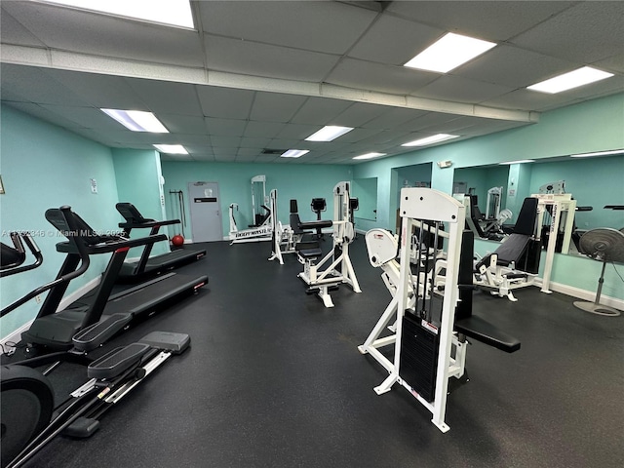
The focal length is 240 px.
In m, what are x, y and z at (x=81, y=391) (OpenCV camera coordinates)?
(-1.57, 1.07, 1.66)

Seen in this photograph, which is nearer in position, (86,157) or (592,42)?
(592,42)

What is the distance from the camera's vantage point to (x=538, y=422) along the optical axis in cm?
158

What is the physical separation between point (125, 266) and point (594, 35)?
624 centimetres

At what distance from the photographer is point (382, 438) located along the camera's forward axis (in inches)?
58.1

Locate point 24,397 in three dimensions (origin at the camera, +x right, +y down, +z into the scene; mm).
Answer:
(-1535, 873, 1301)

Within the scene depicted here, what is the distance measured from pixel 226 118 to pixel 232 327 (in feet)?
9.08

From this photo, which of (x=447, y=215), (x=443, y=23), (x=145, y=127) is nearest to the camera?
(x=447, y=215)

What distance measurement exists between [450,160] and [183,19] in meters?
5.46

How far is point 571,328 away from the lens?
8.82ft

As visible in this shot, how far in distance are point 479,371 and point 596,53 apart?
2.88 metres

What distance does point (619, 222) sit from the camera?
4.21 metres

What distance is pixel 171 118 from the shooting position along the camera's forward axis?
3.34m

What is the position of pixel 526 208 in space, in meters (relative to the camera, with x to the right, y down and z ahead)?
(2.99, -0.36, 3.40)

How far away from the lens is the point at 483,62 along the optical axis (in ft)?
7.26

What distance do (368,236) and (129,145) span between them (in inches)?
211

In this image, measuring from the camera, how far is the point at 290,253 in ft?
20.6

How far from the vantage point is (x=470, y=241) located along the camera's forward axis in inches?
71.4

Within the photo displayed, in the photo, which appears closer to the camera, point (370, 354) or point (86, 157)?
point (370, 354)

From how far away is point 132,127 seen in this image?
3.74 meters

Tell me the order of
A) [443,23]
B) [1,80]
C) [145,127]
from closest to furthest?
[443,23] → [1,80] → [145,127]

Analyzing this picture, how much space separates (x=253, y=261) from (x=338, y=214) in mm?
2557
